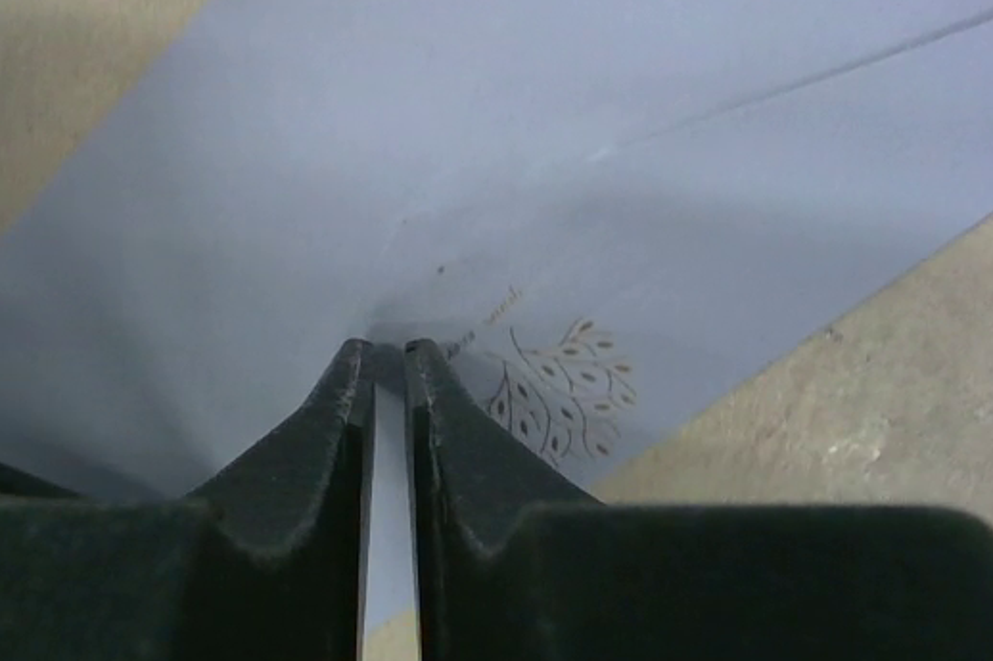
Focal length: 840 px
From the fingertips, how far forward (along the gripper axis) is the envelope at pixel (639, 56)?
About 3.4 centimeters
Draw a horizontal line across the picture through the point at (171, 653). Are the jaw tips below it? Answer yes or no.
No
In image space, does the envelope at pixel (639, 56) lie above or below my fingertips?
Above
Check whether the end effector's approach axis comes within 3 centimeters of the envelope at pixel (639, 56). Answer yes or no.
No
